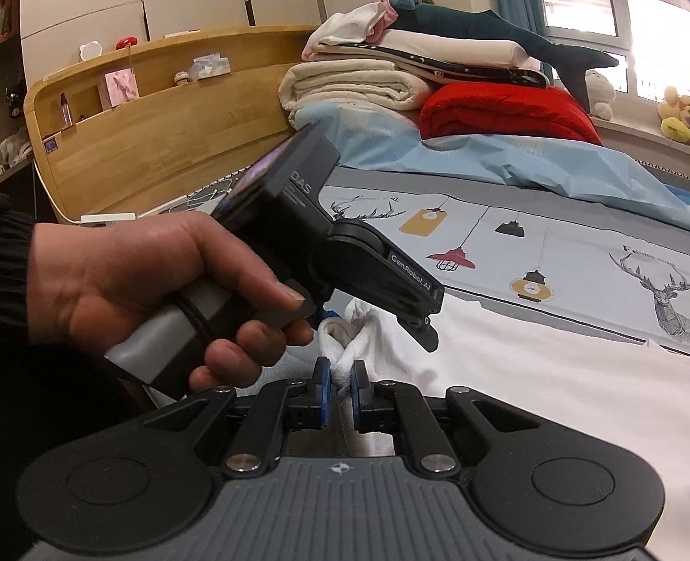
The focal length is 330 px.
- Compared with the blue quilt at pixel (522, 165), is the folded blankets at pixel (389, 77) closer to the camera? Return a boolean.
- false
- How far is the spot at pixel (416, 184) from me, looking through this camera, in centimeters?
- About 85.6 cm.
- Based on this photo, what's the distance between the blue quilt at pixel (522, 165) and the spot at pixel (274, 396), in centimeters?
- Roughly 89.0 cm in a straight line.
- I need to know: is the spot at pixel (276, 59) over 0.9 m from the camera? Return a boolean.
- true
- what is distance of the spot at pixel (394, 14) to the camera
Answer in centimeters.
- The camera is 93.9 cm from the spot at pixel (394, 14).
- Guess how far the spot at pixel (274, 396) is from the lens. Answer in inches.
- Close to 3.4 in.
